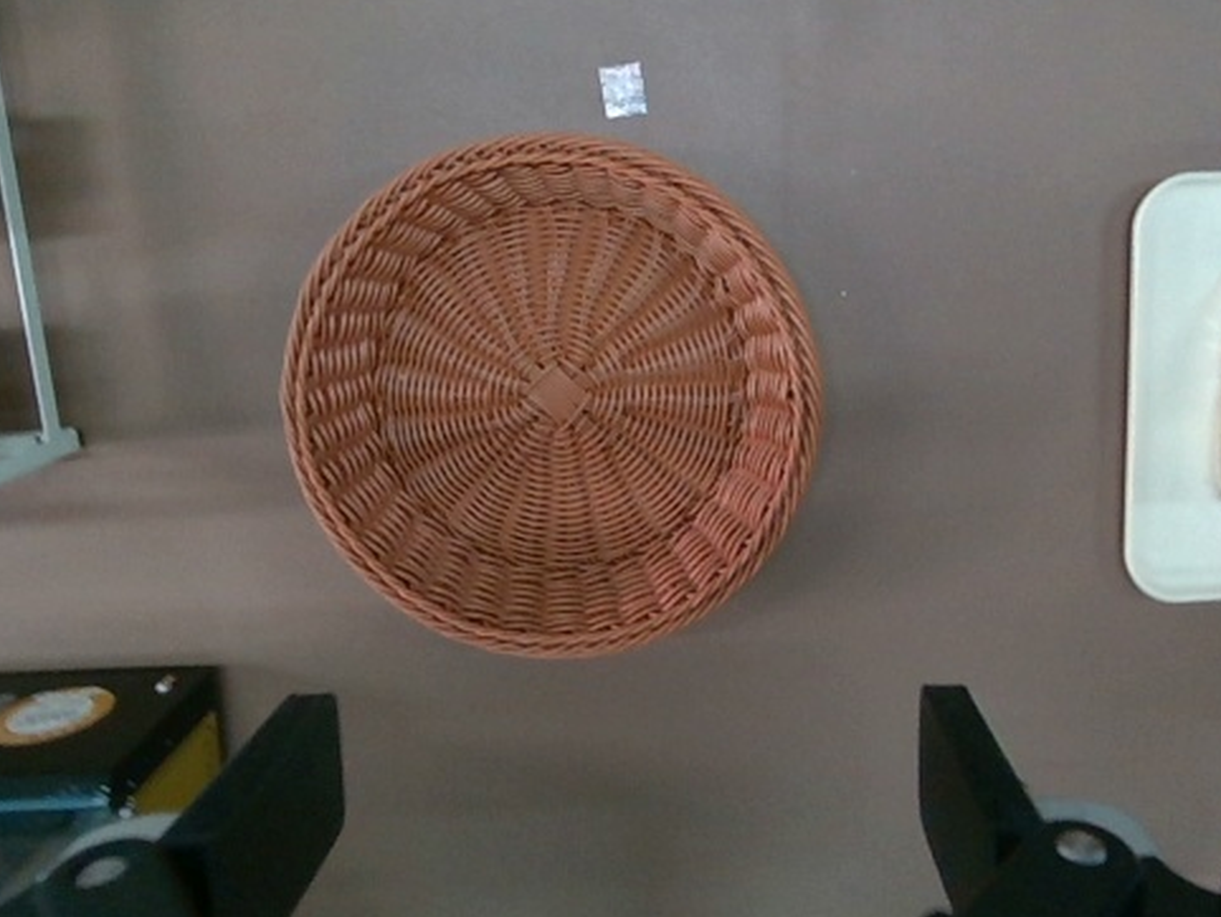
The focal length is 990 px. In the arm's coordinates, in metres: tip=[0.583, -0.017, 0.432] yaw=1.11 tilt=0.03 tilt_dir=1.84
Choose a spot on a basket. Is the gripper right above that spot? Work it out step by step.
Basket: at (550, 393)
Going straight down, the gripper lands at: (656, 329)
Error right in the picture ≈ -0.063 m
Error up in the picture ≈ -0.038 m
Picture right, in the arm's axes = (cos(yaw), sin(yaw)) = (cos(1.11), sin(1.11)) = (0.445, 0.896)
Picture up, in the arm's axes = (-sin(yaw), cos(yaw)) = (-0.896, 0.445)
Move = error right × picture right + error up × picture up = -0.063 × (0.445, 0.896) + (-0.038) × (-0.896, 0.445) = (0.006, -0.073) m
New position = tip + move = (0.583, -0.017) + (0.006, -0.073) = (0.589, -0.090) m
Length of the move = √(0.006² + (-0.073)²) = 0.073 m
Lined up (within 0.02 m)? 0.073 ≥ 0.02, so no
